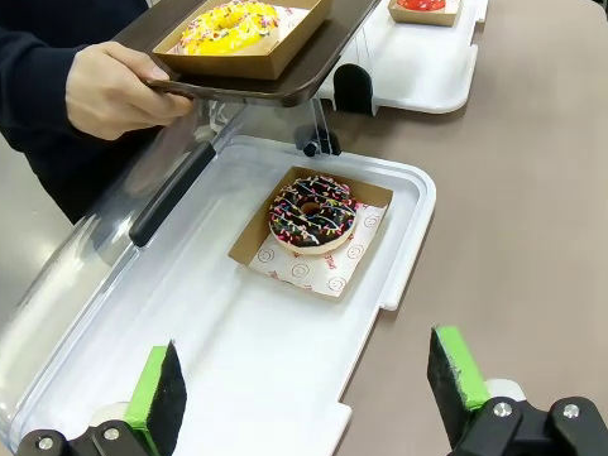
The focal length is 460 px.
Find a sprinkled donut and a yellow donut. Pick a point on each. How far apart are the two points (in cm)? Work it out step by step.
Sprinkled donut: pixel (312, 212), depth ≈ 47.7 cm
Yellow donut: pixel (234, 25), depth ≈ 39.2 cm
Offset across the image ≈ 18.6 cm
Depth offset = 47.7 − 39.2 = 8.5 cm
Straight-line distance = √(offset across the image² + depth offset²) = √(18.6² + 8.5²) = 20.5 cm
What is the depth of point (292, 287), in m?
0.460
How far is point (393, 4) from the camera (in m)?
0.772
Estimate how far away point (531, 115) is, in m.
0.569
